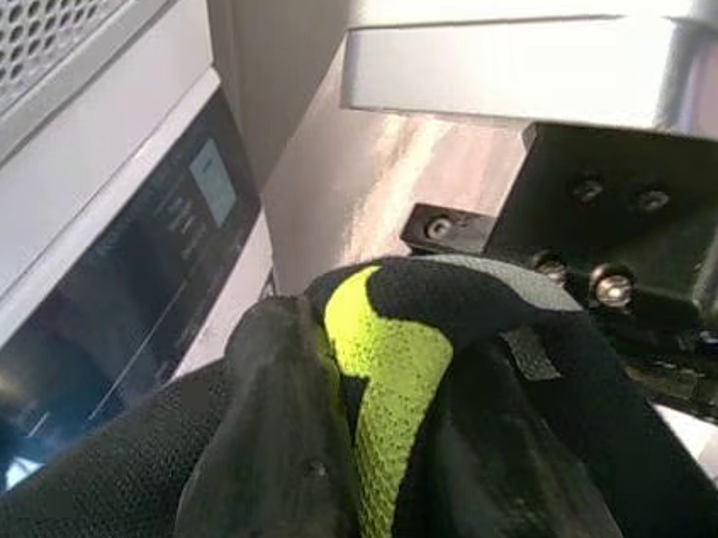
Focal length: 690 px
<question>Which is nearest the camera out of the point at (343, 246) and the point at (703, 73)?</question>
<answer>The point at (703, 73) is closest.</answer>
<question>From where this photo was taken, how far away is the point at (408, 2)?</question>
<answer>7.2 centimeters, roughly.</answer>
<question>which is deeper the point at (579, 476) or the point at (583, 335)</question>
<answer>The point at (583, 335) is the farther one.</answer>
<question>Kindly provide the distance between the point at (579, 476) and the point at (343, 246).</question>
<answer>roughly 38.1 centimeters</answer>
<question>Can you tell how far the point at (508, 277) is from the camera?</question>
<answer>8.0 centimeters from the camera.</answer>
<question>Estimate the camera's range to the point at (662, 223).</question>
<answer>Somewhere near 10.0 centimeters.</answer>
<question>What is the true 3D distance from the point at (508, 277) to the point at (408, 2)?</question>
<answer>Approximately 3.2 centimeters.</answer>
